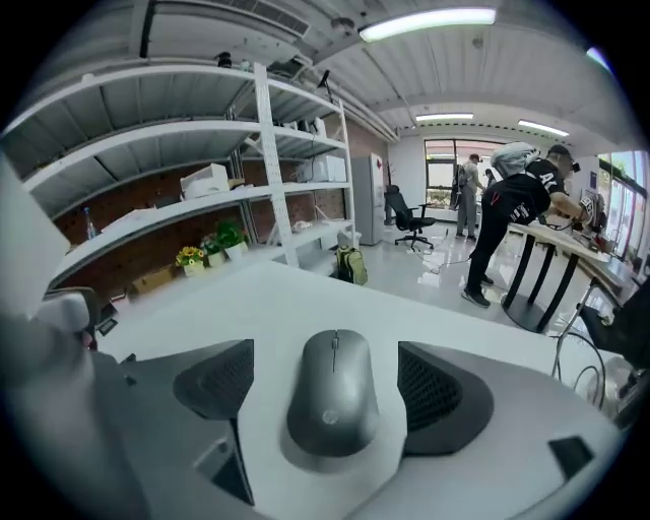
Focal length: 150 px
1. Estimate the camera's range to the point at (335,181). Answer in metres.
~1.35 m
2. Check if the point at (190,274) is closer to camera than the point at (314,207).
yes
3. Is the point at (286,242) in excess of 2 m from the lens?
no
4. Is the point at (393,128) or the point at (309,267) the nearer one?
the point at (309,267)
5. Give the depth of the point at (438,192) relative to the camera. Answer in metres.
~3.52 m
